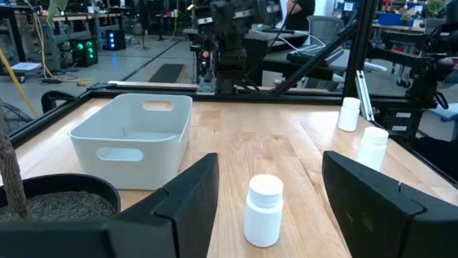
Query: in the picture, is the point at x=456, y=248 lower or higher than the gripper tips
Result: In the picture, the point at x=456, y=248 appears lower than the gripper tips.
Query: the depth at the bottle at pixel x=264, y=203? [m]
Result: The bottle at pixel x=264, y=203 sits about 0.28 meters away.
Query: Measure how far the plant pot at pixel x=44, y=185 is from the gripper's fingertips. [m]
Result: Around 0.24 meters, I'd say.
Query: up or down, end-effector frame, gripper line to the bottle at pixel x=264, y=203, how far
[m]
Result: You need 0.13 meters down.
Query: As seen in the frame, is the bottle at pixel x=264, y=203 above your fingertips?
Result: No.
